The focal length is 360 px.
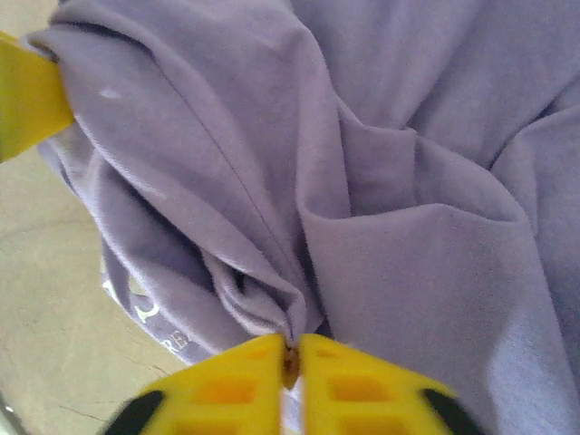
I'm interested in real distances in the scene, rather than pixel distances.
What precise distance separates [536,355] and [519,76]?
0.099 m

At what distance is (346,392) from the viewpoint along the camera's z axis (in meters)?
0.072

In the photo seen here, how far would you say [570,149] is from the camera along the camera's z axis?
0.394ft

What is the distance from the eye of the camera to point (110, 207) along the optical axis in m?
0.114

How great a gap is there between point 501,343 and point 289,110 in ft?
0.345

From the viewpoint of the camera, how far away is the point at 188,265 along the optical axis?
0.412 ft

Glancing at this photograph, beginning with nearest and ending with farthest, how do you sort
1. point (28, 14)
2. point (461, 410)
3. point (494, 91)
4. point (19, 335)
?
1. point (461, 410)
2. point (494, 91)
3. point (19, 335)
4. point (28, 14)

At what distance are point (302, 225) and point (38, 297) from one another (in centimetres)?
22.0

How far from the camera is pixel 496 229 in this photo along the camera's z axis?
0.375ft

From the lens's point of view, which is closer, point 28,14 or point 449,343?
point 449,343

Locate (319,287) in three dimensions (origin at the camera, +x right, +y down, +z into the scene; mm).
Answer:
(11, 23, 117)

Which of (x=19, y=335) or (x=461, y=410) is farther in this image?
(x=19, y=335)

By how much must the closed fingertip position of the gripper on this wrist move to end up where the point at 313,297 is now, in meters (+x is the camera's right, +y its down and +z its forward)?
(0.008, -0.008, 0.029)

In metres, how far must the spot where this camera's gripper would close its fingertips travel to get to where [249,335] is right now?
0.032

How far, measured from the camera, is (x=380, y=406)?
0.059 meters

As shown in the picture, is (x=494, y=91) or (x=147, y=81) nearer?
(x=147, y=81)

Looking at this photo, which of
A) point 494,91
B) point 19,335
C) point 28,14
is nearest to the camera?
point 494,91

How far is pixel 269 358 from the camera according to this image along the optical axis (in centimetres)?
7.6

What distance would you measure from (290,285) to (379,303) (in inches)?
1.19

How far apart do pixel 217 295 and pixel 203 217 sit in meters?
0.031

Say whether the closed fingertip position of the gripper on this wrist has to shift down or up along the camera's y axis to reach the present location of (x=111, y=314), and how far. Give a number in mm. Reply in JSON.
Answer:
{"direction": "down", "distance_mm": 25}

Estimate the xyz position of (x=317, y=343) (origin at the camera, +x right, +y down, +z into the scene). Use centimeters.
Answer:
(0.7, 2.9, 8.3)

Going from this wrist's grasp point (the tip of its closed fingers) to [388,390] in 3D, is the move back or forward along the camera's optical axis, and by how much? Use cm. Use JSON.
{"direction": "back", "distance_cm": 2.9}

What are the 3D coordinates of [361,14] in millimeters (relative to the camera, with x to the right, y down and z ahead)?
(33, -89, 153)

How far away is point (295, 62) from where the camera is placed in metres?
0.124

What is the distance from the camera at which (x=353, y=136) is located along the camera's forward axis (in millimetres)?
133

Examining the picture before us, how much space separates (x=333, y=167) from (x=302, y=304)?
4.8 cm
